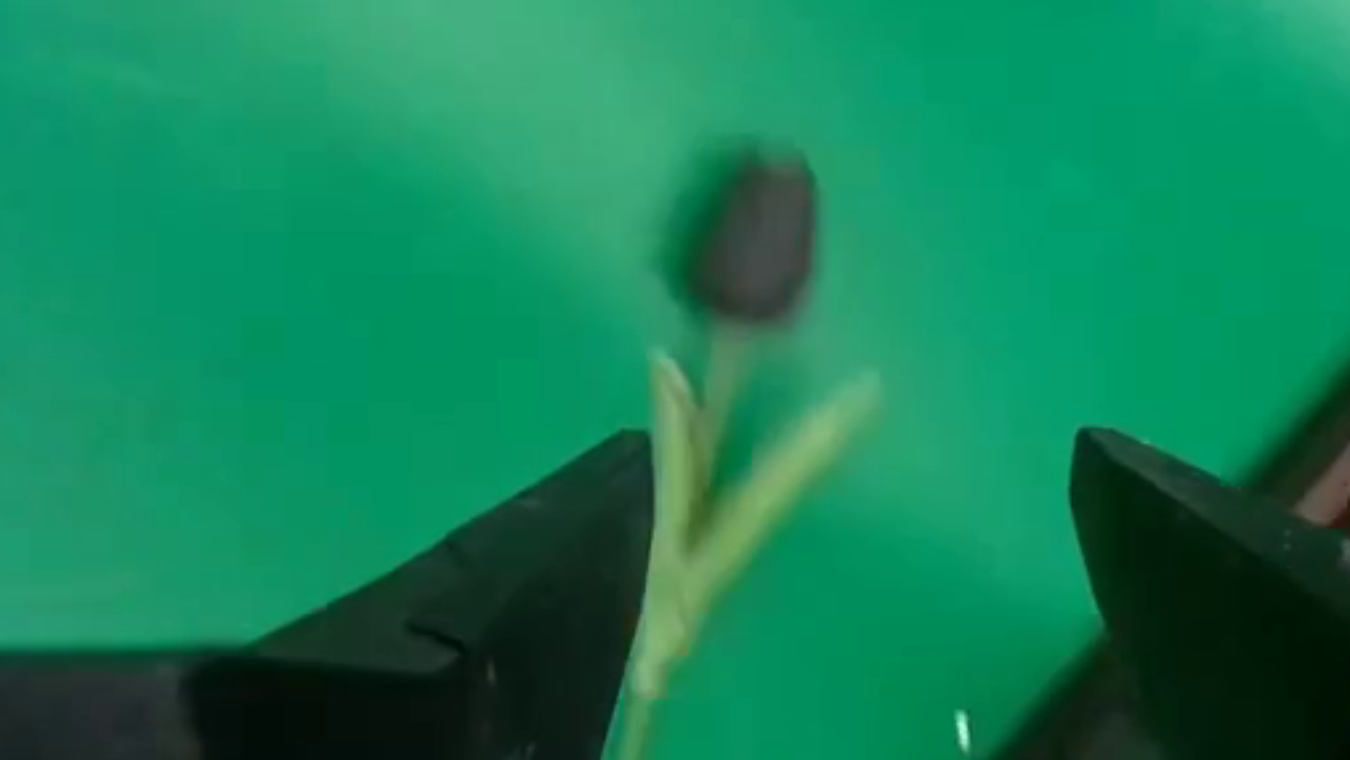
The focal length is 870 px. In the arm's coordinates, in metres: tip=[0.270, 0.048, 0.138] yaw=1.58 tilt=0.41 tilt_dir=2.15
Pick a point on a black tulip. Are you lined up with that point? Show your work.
Black tulip: at (750, 269)
Where the gripper would land: (648, 315)
Offset right in the picture ≈ 0.024 m
Offset up in the picture ≈ 0.015 m
Picture right, in the arm's axes = (cos(yaw), sin(yaw)) = (cos(1.58), sin(1.58)) = (-0.009, 1.000)
Picture up, in the arm's axes = (-sin(yaw), cos(yaw)) = (-1.000, -0.009)
Move = offset right × picture right + offset up × picture up = 0.024 × (-0.009, 1.000) + 0.015 × (-1.000, -0.009) = (-0.015, 0.024) m
Target = tip + move = (0.270, 0.048) + (-0.015, 0.024) = (0.255, 0.072) m
Length of the move = √((-0.015)² + 0.024²) = 0.028 m
Lined up (within 0.02 m)? 0.028 ≥ 0.02, so no
